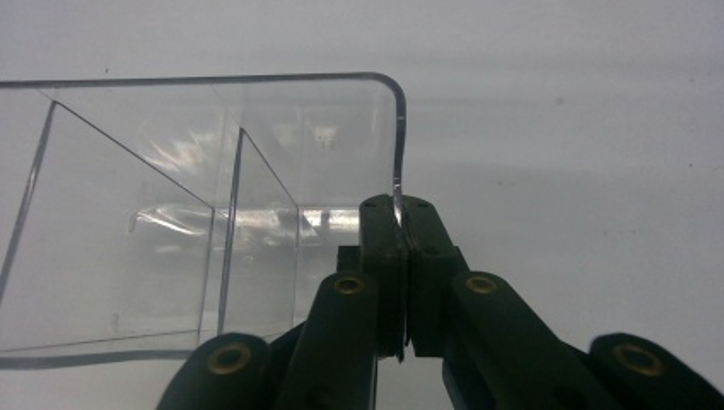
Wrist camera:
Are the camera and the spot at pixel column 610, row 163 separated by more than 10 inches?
No.
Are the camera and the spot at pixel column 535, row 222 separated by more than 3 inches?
Yes.
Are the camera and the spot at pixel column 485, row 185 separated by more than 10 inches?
No.
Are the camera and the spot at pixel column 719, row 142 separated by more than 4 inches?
Yes.
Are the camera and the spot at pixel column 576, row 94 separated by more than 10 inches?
No.
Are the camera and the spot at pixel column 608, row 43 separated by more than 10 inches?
No.
